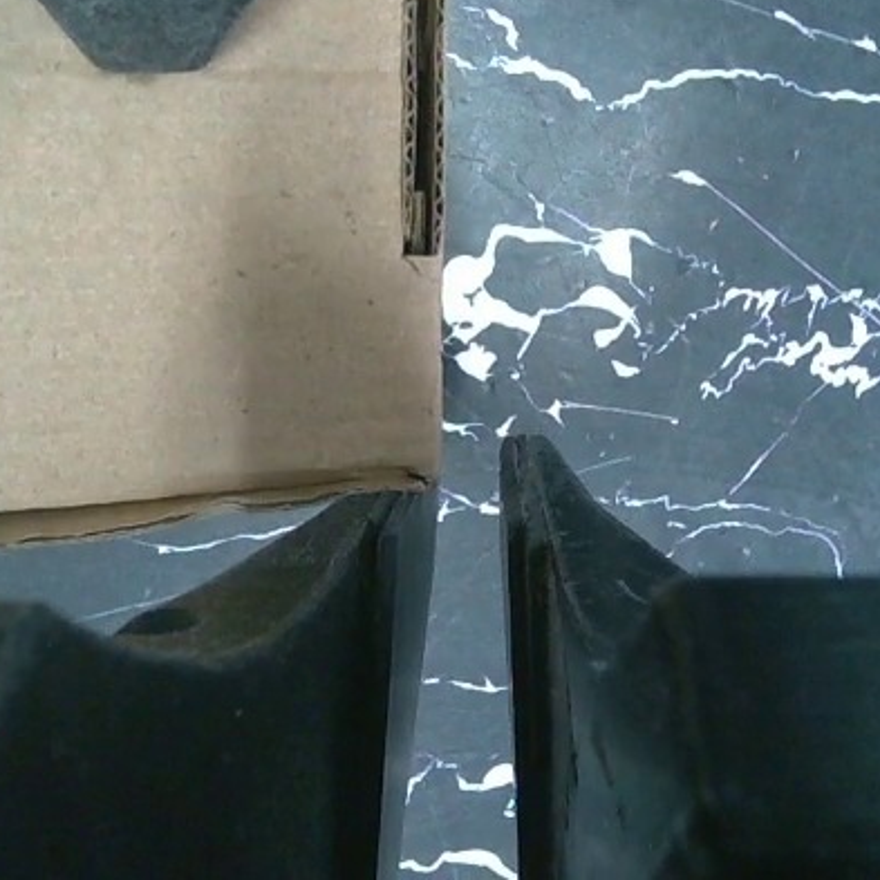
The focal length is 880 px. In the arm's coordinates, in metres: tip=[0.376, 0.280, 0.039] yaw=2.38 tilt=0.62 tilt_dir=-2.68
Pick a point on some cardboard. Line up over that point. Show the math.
Cardboard: at (97, 298)
Going straight down, the gripper lands at: (437, 403)
Offset right in the picture ≈ -0.048 m
Offset up in the picture ≈ 0.036 m
Picture right, in the arm's axes = (cos(yaw), sin(yaw)) = (cos(2.38), sin(2.38)) = (-0.724, 0.690)
Picture up, in the arm's axes = (-sin(yaw), cos(yaw)) = (-0.690, -0.724)
Move = offset right * picture right + offset up * picture up = -0.048 * (-0.724, 0.690) + 0.036 * (-0.690, -0.724) = (0.010, -0.059) m
New position = tip + move = (0.376, 0.280) + (0.010, -0.059) = (0.386, 0.221) m
Distance to move = sqrt(0.010^2 + (-0.059)^2) = 0.060 m
Lined up to begin with (within 0.02 m)? 0.060 >= 0.02, so no
